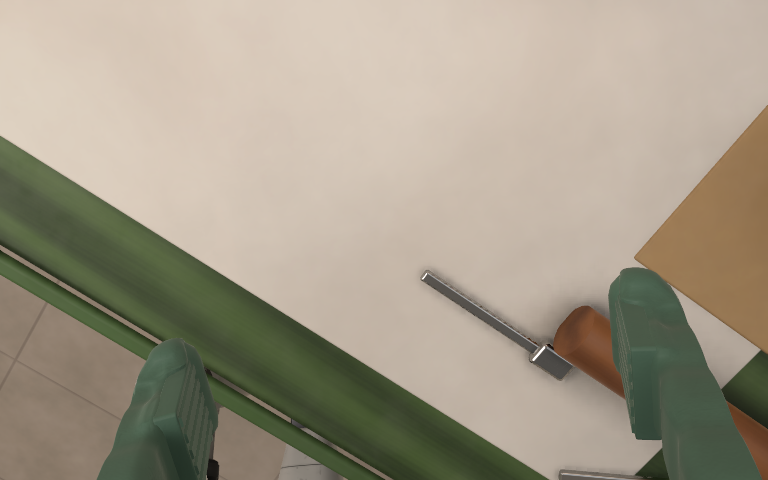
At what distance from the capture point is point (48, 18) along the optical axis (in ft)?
1.524

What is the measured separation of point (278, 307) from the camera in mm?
534

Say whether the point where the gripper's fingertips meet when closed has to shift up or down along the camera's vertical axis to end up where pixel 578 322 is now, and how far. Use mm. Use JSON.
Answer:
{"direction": "down", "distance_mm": 40}

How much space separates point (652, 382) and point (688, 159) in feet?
1.364

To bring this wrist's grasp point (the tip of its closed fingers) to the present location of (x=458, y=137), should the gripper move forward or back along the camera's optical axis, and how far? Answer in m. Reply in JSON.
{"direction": "forward", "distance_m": 0.309}

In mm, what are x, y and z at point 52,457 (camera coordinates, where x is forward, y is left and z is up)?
(1505, 881, -578)

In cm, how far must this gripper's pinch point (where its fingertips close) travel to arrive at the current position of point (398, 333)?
36.8

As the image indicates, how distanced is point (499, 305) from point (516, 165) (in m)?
0.131

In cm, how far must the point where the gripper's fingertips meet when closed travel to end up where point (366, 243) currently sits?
34.1

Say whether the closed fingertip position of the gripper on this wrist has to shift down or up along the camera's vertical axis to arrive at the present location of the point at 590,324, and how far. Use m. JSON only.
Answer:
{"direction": "down", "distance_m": 0.039}

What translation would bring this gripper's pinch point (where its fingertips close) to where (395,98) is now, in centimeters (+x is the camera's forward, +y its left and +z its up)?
(30.1, -0.3, 15.3)

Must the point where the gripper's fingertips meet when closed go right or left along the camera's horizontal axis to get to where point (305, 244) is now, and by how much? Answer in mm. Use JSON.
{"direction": "left", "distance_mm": 78}

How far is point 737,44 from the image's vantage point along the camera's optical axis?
1.487 ft

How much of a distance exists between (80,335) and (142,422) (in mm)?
1447

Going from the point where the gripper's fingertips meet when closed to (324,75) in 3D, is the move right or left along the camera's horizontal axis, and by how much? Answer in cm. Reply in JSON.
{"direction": "left", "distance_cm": 5.6}

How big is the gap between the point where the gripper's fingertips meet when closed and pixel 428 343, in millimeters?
374

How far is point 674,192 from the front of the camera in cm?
49.0

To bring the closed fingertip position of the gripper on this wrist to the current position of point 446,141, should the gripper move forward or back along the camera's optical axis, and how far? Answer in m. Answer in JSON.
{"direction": "forward", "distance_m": 0.310}

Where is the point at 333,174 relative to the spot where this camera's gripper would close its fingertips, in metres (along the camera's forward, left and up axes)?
(0.321, 0.050, 0.091)

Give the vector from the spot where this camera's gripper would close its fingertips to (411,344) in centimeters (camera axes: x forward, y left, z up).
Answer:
(36.7, -2.0, -6.6)
